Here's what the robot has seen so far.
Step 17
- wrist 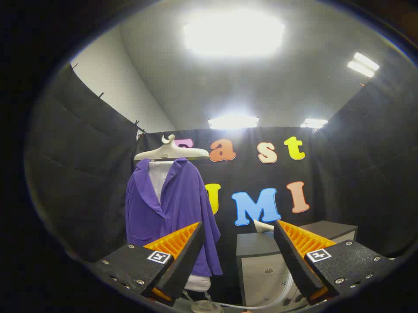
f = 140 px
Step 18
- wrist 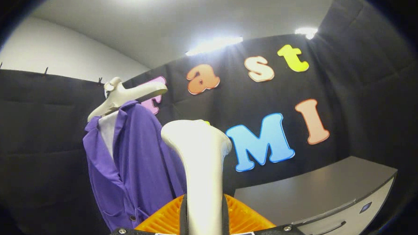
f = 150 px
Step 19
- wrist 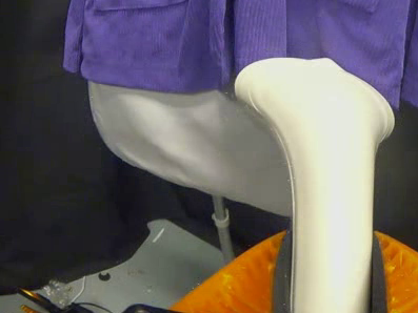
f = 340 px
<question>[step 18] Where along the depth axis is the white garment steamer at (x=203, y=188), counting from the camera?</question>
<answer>0.4 ft.</answer>
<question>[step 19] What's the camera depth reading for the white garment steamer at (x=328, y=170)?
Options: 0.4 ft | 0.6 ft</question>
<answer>0.4 ft</answer>
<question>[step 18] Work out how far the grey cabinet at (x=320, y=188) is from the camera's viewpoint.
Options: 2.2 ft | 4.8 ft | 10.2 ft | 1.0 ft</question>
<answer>1.0 ft</answer>
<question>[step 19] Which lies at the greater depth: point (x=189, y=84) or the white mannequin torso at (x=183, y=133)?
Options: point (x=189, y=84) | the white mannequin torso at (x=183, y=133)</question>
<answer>the white mannequin torso at (x=183, y=133)</answer>
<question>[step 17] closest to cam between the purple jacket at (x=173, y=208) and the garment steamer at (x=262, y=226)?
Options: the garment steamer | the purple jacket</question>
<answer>the purple jacket</answer>
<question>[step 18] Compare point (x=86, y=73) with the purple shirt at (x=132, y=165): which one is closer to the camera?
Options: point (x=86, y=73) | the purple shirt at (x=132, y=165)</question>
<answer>the purple shirt at (x=132, y=165)</answer>
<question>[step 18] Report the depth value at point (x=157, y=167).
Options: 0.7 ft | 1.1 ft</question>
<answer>1.1 ft</answer>
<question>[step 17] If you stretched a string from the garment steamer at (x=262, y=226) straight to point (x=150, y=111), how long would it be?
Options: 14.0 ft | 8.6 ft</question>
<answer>8.6 ft</answer>
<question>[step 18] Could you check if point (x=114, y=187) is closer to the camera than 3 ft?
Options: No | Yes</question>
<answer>Yes</answer>
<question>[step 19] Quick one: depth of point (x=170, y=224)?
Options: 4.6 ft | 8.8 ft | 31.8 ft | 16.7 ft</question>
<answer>4.6 ft</answer>
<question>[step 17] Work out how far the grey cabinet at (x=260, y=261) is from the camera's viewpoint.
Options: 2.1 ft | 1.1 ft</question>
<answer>1.1 ft</answer>
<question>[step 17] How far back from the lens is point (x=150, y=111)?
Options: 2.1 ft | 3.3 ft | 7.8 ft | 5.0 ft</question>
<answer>7.8 ft</answer>
